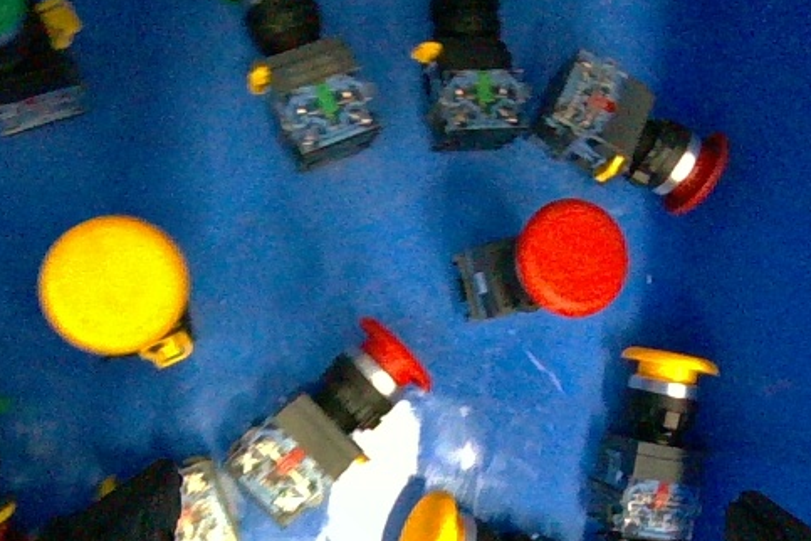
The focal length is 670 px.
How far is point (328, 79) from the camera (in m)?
0.245
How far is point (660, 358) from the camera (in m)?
0.261
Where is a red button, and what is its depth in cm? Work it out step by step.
Location: (570, 247)
Edge pixels: (572, 199), (572, 316)
Span in pixels = 316 - 199 = 117 px
Physical span: about 3.9 cm
Depth = focal length * physical span / span in pixels = 670 * 3.9 / 117 = 22.3 cm
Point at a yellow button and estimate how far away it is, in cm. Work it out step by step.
Location: (115, 273)
Edge pixels: (63, 337), (165, 235)
Span in pixels = sqrt((165 - 63)^2 + (337 - 235)^2) = 144 px
Physical span: about 3.9 cm
Depth = focal length * physical span / span in pixels = 670 * 3.9 / 144 = 18.1 cm
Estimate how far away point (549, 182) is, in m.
0.288
